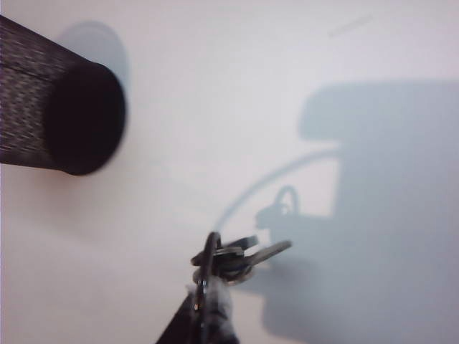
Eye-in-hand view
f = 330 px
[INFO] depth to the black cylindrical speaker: 193 mm
